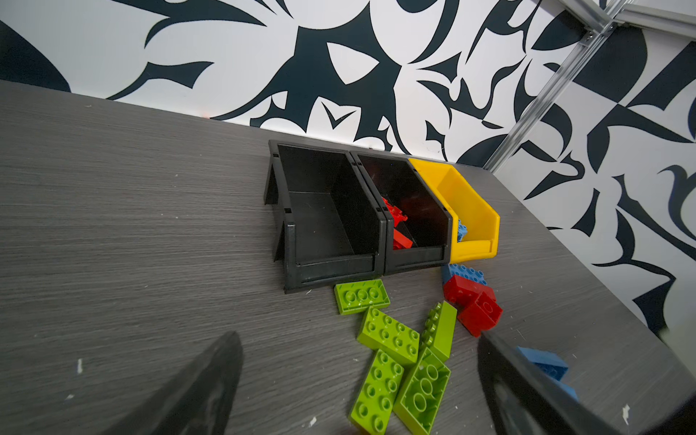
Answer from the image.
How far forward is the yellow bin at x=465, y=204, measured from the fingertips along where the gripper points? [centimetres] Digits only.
35.3
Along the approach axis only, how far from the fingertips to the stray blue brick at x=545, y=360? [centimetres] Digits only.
12.2
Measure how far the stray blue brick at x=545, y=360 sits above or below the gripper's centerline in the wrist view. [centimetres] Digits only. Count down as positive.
+19.8
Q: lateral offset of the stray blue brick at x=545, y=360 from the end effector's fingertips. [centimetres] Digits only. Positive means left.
-23.2
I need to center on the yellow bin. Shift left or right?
right
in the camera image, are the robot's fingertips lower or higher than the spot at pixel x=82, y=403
higher
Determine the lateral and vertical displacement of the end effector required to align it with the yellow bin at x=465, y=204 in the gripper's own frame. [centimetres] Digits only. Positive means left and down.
-21.4, +11.4
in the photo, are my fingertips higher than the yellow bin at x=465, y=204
no
